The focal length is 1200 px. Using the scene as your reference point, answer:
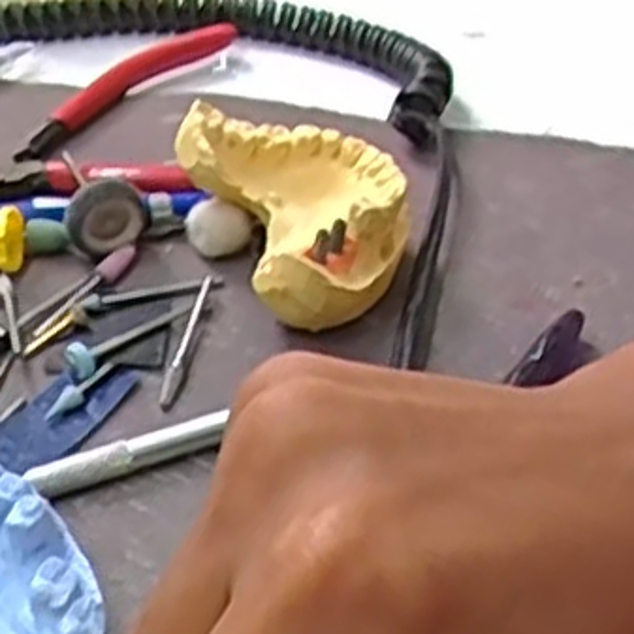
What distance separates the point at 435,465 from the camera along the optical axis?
0.172 m

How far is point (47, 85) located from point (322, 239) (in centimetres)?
16.1

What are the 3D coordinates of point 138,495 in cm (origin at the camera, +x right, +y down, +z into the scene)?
(-4.4, 4.4, 28.9)

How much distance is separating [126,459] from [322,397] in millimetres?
128

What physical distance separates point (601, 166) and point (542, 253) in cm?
5.2

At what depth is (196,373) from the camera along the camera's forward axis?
0.322 meters

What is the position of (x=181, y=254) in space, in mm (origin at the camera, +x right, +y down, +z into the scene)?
(-41, -19, 358)

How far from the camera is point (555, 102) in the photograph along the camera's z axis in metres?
0.683

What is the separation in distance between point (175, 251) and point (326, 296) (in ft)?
0.210

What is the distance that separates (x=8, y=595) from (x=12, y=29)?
0.264 meters

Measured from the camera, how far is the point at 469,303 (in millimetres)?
347

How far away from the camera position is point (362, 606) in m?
0.151

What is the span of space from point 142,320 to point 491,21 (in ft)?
1.242

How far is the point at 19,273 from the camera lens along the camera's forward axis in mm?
350

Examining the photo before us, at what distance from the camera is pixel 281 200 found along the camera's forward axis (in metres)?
0.346

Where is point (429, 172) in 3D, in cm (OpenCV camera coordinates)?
(3.6, -4.6, 38.8)

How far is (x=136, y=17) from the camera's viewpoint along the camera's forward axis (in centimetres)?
45.1

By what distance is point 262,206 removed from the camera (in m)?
0.347
